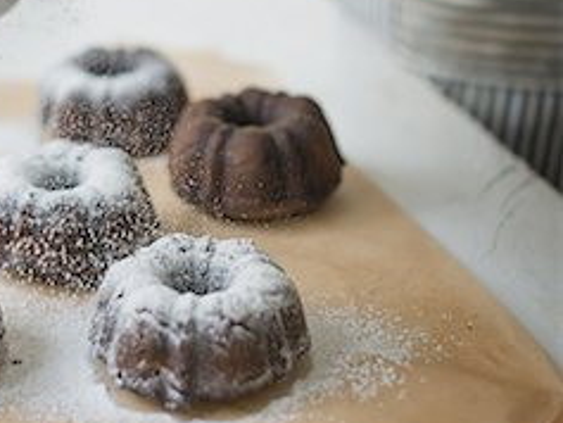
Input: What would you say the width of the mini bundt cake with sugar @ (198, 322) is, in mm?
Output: 88 mm
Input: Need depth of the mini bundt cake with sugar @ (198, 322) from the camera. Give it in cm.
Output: 101.1 cm
